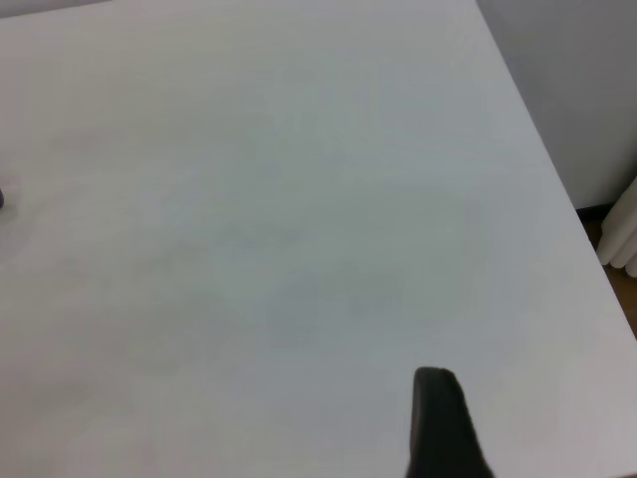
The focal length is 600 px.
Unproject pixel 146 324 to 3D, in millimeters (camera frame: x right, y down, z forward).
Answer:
(-137, 66, 503)

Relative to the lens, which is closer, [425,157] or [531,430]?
[531,430]

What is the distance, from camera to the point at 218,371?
0.48 meters

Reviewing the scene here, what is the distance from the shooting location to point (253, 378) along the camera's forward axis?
480 millimetres

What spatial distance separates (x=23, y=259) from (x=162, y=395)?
18.1 cm

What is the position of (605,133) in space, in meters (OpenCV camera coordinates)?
(0.609, -0.230, 1.273)

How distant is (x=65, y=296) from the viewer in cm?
51.5

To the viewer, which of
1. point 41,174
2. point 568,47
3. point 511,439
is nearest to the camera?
point 511,439

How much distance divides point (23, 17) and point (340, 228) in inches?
17.41

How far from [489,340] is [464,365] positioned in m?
0.03

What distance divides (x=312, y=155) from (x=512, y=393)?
27.9 centimetres

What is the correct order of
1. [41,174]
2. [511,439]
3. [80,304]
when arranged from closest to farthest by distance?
[511,439] < [80,304] < [41,174]

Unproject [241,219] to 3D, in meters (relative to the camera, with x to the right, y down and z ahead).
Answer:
(-0.065, -0.022, 0.552)

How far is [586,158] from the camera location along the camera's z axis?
1346 mm

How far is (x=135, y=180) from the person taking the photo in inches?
22.55

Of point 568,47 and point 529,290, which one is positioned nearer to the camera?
point 529,290

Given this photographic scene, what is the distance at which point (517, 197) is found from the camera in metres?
0.56

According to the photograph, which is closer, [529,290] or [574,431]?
[574,431]

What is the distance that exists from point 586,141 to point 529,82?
0.939ft

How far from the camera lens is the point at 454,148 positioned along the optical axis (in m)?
0.59

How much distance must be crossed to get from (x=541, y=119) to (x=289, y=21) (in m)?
0.70

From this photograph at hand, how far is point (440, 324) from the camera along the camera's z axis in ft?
1.65

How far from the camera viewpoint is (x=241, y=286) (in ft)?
1.70
